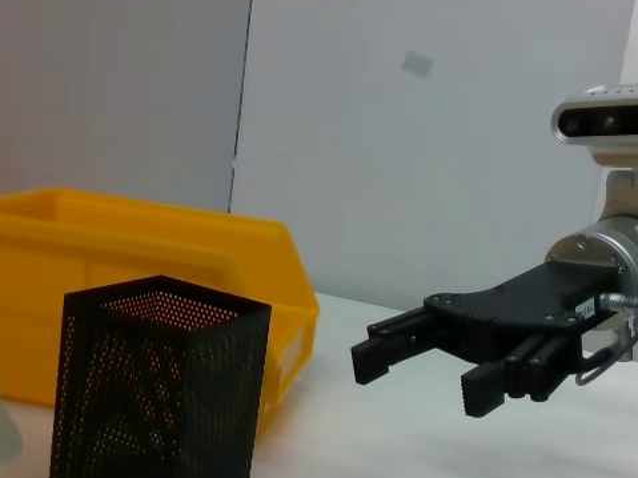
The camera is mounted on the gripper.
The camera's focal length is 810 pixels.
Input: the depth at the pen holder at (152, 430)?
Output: About 35.7 cm
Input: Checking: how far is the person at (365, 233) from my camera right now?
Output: There isn't a person in this view.
